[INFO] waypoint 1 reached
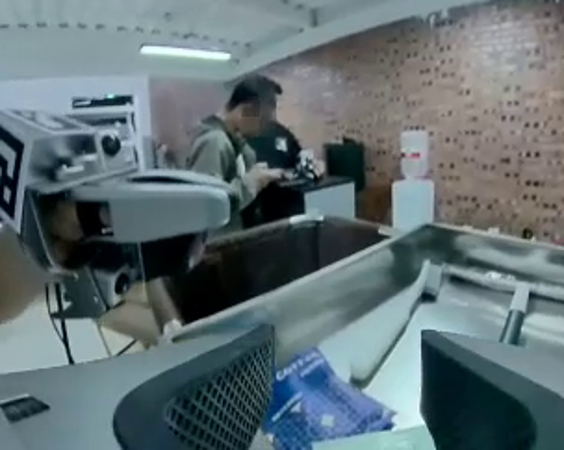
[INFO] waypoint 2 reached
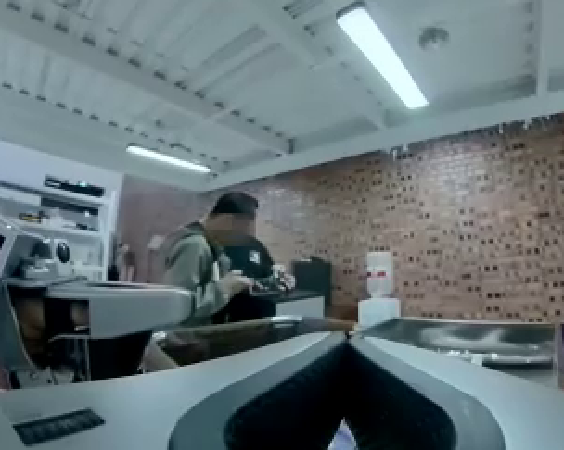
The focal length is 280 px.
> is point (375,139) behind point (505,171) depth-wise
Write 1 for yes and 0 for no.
1
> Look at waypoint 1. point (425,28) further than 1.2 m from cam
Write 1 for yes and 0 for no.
1
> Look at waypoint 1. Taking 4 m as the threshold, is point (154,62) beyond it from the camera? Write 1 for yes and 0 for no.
1
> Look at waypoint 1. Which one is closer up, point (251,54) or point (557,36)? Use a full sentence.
From the camera's viewpoint, the closer of point (251,54) and point (557,36) is point (557,36).
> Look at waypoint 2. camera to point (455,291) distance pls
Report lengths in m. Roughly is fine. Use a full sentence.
The depth of point (455,291) is 3.1 m.
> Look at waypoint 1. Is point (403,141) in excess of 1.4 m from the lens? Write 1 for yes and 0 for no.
1
